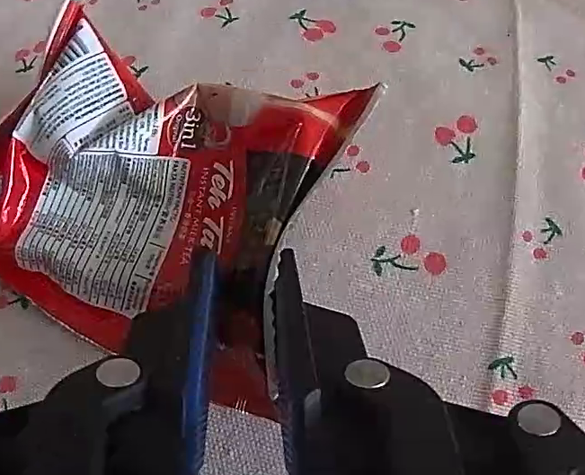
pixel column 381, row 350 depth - 12.7 cm
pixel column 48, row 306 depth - 13.1 cm
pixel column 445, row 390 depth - 12.1 cm
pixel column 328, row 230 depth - 14.4 cm
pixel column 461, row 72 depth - 16.8 cm
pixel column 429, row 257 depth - 13.8 cm
